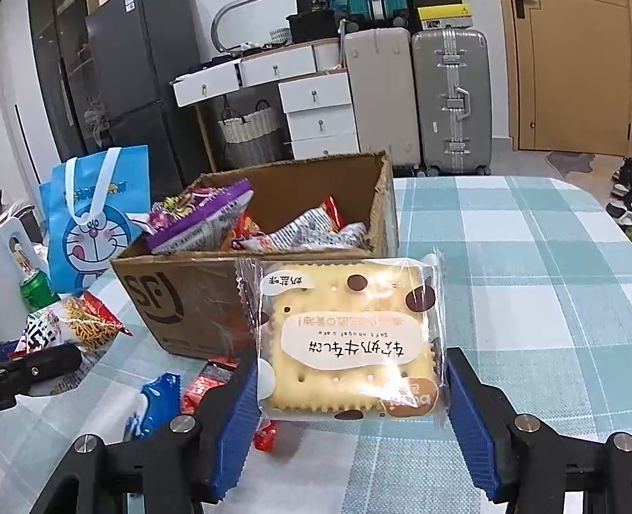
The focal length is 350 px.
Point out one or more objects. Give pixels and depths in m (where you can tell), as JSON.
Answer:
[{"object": "box", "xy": [200, 285], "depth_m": 0.224}, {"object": "clear-wrapped cracker pack", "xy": [348, 336]}]

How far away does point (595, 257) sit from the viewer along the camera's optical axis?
11.15 inches

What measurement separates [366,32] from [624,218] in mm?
1455

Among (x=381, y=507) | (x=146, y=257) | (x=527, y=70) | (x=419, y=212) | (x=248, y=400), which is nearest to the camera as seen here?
(x=248, y=400)

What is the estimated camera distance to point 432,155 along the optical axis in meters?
1.731

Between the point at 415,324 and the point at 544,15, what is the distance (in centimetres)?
259.7

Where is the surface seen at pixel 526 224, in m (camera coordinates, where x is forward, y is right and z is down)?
(0.360, 0.247, -0.041)

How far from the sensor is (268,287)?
0.436 ft

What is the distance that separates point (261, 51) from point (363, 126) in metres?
0.738

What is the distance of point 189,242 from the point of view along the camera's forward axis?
226mm

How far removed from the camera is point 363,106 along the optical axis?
1694 millimetres

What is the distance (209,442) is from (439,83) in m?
1.802

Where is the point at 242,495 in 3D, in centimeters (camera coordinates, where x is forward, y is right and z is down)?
(17.4, -4.9, 14.3)

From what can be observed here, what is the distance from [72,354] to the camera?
0.190 meters

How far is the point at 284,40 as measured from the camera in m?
1.756

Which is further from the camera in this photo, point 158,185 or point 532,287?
point 158,185

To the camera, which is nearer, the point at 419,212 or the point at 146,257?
the point at 146,257

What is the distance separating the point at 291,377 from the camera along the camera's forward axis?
0.112 m
